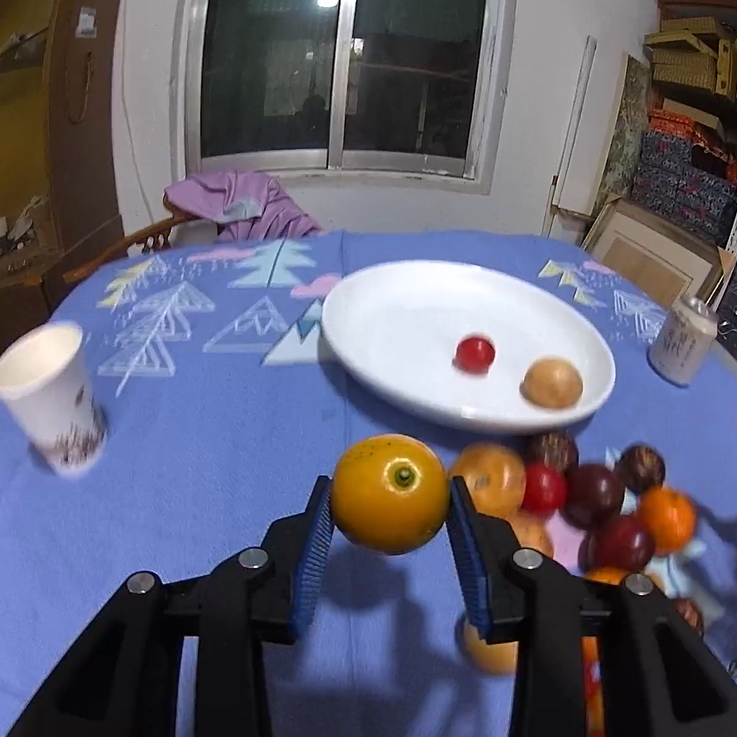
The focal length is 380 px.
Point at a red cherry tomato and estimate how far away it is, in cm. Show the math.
Location: (475, 353)
Endpoints: (469, 373), (481, 336)
Span in pixels = √((481 − 469)² + (373 − 336)²) = 39 px
True span ≈ 3.1 cm
Depth = focal length × true span / span in pixels = 380 × 3.1 / 39 = 30.2 cm
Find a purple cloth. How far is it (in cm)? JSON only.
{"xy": [248, 206], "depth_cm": 88.7}
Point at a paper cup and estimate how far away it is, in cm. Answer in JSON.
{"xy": [67, 443], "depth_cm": 17.6}
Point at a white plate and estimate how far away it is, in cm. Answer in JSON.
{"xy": [396, 322], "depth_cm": 35.0}
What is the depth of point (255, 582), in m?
0.07
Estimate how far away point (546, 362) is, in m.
0.27
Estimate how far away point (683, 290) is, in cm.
95.2
